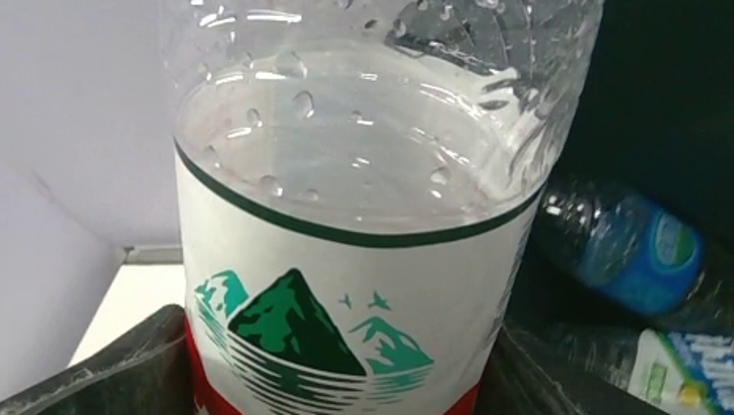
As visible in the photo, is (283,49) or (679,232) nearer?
(283,49)

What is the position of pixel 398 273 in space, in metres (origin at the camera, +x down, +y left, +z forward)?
(0.008, -0.004, 0.085)

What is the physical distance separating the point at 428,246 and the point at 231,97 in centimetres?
3.3

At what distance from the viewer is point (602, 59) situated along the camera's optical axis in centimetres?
35.2

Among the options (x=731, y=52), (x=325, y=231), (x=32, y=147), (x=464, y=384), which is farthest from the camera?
(x=32, y=147)

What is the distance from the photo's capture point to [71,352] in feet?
3.253

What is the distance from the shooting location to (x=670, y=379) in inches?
15.29

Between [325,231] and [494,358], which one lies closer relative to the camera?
[325,231]

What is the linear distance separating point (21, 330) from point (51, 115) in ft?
1.099

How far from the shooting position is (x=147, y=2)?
579 mm

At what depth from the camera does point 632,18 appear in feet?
1.072

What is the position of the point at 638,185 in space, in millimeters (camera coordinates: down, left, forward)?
(-13, -164, 416)

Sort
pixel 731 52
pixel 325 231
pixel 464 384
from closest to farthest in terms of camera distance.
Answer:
pixel 325 231 → pixel 464 384 → pixel 731 52

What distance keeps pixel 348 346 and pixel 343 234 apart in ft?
0.056

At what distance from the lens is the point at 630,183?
418 mm

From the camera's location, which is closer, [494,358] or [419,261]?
[419,261]

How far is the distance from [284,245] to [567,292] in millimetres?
403

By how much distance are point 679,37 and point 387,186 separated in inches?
11.40

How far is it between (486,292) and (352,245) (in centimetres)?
2.5

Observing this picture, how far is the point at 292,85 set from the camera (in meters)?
0.090

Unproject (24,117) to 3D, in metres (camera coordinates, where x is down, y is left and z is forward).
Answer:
(-0.109, 0.415, 0.814)

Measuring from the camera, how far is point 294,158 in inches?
3.36

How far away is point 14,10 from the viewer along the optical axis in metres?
0.640
